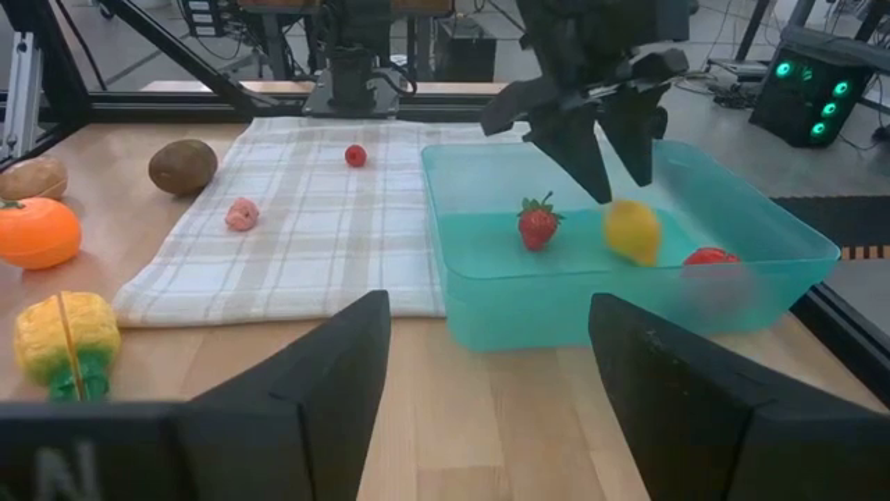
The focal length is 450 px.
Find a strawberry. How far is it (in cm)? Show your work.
Pixel: (538, 220)
Opposite edges: (532, 199), (546, 241)
Size in pixels = sqrt((546 - 532)^2 + (241 - 199)^2) = 44 px
Real size: about 3.9 cm
Distance = focal length * real size / size in pixels = 450 * 3.9 / 44 = 39.9 cm
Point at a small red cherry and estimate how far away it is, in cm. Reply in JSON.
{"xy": [356, 155], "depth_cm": 49.6}
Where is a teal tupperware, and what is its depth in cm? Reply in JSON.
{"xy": [518, 292], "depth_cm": 26.0}
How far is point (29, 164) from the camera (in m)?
0.41
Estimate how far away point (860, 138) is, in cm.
289.6
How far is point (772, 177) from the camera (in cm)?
243.7
